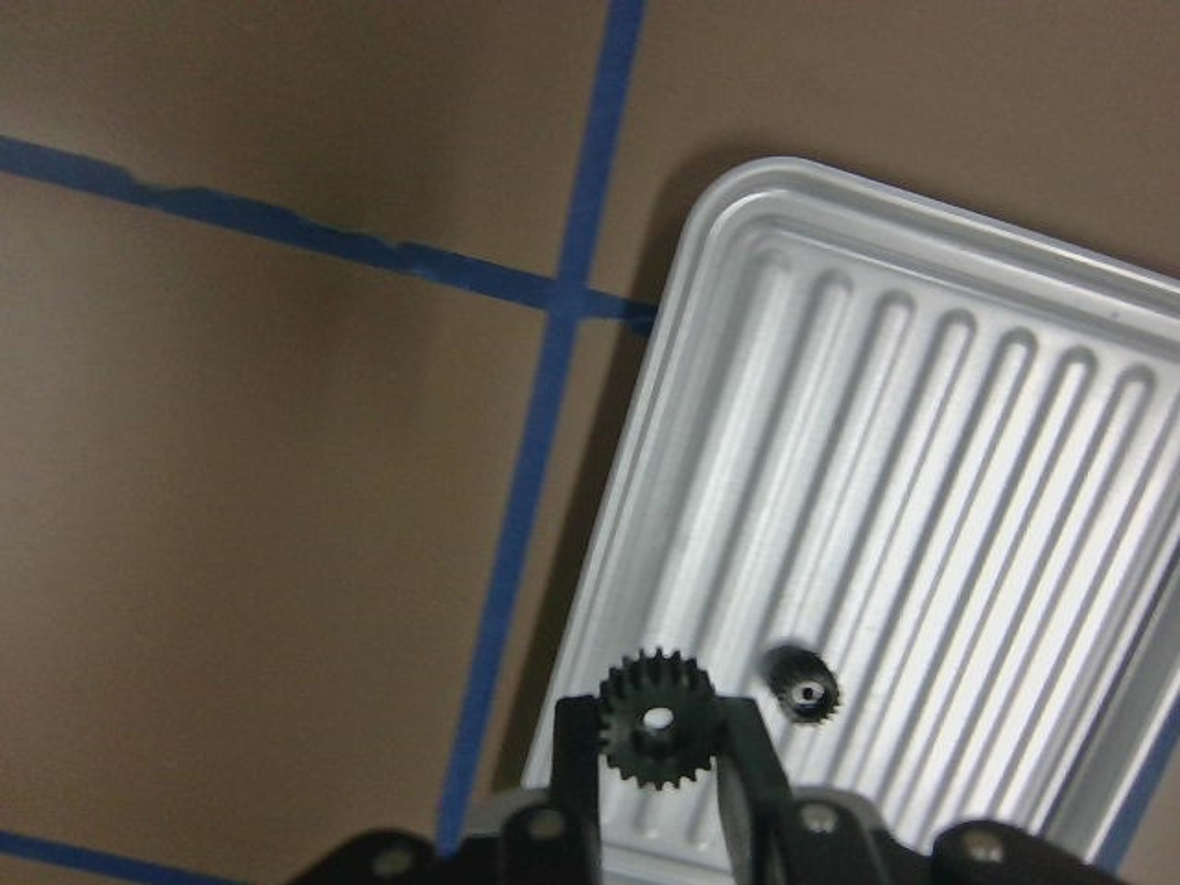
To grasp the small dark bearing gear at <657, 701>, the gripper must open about 0.8 inches.
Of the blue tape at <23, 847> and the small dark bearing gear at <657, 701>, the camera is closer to the small dark bearing gear.
